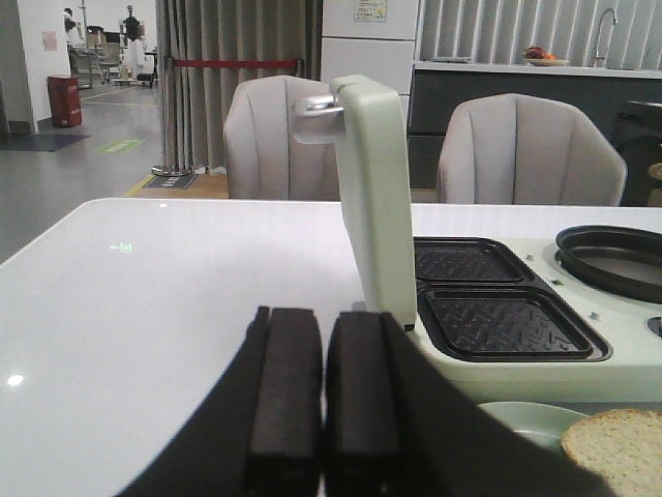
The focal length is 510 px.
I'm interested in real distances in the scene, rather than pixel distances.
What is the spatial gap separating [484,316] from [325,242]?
33.2 centimetres

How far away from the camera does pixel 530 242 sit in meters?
0.591

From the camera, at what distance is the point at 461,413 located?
0.077 m

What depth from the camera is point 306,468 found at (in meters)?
0.074

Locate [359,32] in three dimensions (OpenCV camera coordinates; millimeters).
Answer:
(169, -1181, 3125)

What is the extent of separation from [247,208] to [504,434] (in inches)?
32.16

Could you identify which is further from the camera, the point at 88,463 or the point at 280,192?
the point at 280,192

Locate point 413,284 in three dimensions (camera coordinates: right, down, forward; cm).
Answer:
(5.4, 3.9, 33.6)

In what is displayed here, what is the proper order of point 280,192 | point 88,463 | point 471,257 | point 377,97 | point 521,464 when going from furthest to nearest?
1. point 280,192
2. point 471,257
3. point 88,463
4. point 377,97
5. point 521,464

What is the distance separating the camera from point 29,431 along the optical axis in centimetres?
36.3

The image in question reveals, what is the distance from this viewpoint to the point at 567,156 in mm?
1368

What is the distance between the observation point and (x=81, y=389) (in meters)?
0.408

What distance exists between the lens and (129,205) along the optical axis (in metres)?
0.854

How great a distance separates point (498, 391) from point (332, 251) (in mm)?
363

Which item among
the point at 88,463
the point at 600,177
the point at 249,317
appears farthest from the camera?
the point at 600,177

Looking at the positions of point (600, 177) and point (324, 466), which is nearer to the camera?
point (324, 466)

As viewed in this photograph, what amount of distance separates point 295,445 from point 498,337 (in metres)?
0.365

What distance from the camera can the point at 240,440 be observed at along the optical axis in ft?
0.235

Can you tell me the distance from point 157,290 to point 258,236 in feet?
0.662

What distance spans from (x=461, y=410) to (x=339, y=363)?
2.5 cm

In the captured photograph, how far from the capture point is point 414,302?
13.44 inches

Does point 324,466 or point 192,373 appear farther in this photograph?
point 192,373

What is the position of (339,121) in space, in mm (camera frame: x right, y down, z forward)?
(5, -71, 346)
